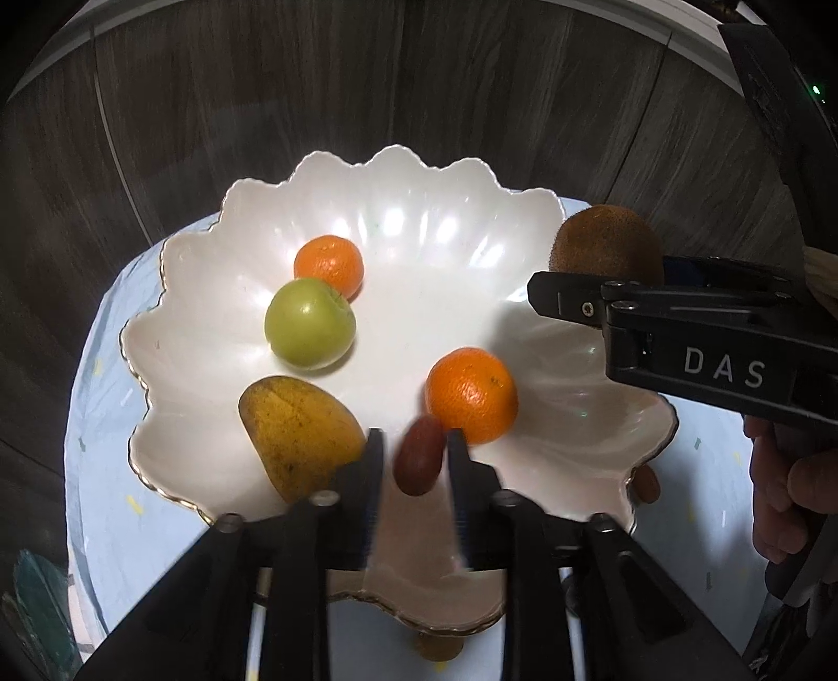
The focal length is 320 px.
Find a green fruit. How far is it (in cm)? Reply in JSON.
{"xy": [309, 322], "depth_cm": 14.5}
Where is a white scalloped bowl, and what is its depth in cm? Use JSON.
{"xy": [452, 246], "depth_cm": 23.4}
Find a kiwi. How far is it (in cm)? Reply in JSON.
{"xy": [603, 240], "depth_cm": 10.5}
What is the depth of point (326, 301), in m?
0.15
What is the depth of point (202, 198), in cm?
30.7
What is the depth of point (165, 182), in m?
0.25
